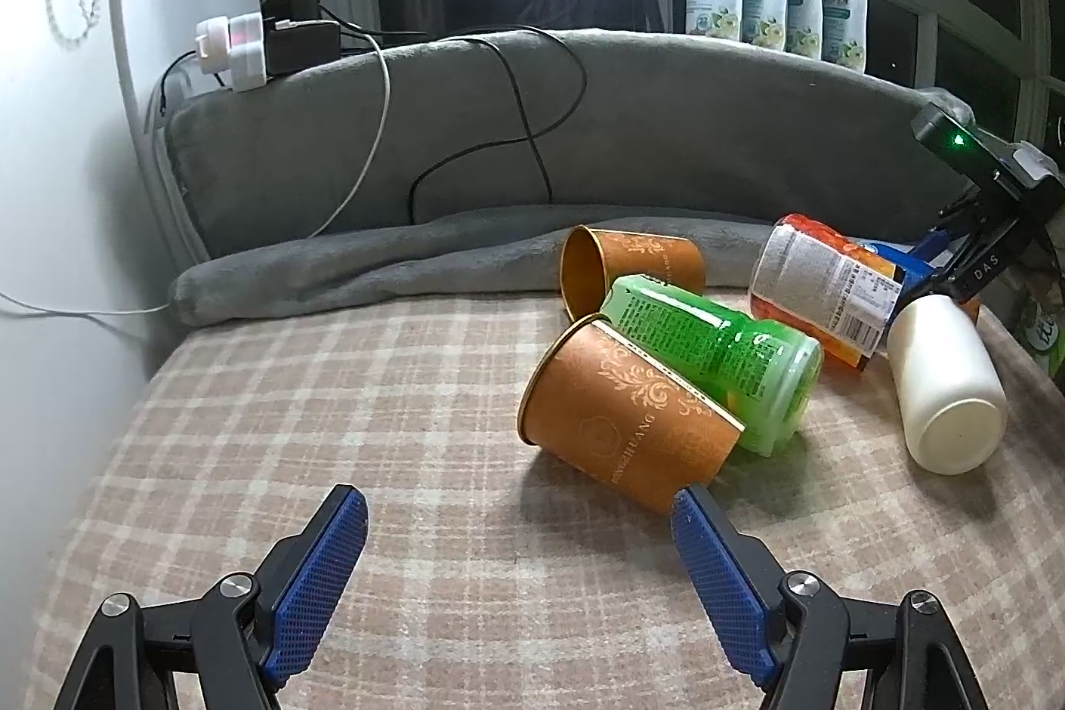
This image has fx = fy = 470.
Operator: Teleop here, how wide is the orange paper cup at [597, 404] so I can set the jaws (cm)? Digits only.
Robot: 5.4
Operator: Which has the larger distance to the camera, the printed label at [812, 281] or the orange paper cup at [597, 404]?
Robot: printed label
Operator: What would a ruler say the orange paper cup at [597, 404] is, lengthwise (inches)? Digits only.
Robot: 3.1
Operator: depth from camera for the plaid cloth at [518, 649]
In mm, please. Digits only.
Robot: 150
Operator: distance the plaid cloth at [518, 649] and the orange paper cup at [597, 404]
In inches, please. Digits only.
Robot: 3.9
